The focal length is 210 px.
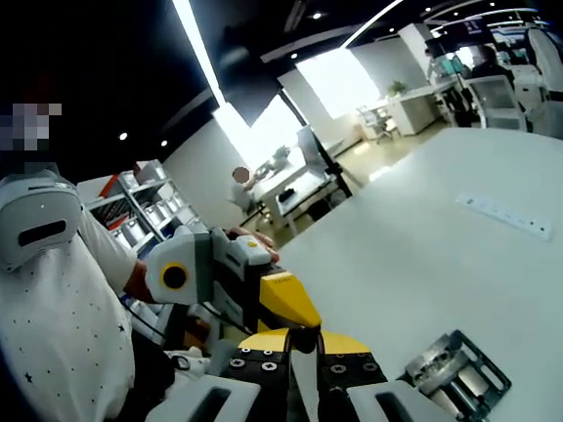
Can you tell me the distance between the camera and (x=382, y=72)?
12.654 feet

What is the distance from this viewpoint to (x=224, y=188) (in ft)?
14.049

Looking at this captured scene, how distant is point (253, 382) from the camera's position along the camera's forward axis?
1.93 inches

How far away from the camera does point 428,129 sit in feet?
9.646

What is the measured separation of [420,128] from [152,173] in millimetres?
4399

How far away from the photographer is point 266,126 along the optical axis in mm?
4140

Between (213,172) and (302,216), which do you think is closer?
(302,216)

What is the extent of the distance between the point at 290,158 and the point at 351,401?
351.7 centimetres

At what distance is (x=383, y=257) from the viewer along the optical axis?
45.6 centimetres

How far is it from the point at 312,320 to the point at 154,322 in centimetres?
160.4

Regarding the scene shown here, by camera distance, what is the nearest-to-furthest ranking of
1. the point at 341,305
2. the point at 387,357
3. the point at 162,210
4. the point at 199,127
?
1. the point at 387,357
2. the point at 341,305
3. the point at 162,210
4. the point at 199,127

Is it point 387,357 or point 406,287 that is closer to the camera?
point 387,357

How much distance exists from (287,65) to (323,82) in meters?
0.871

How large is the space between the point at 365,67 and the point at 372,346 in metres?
5.438

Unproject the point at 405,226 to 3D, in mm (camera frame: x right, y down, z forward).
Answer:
(334, 35, 492)

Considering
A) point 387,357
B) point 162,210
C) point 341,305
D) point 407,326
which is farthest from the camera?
point 162,210

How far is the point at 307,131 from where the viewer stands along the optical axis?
866mm

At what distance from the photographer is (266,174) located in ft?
11.501

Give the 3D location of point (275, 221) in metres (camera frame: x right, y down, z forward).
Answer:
(-0.093, 0.152, 3.071)

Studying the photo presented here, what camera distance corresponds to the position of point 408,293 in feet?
1.081

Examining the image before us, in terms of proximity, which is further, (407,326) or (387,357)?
(407,326)

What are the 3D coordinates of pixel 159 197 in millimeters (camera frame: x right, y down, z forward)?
(-1910, -249, 2865)

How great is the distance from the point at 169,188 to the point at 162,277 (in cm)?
338.6
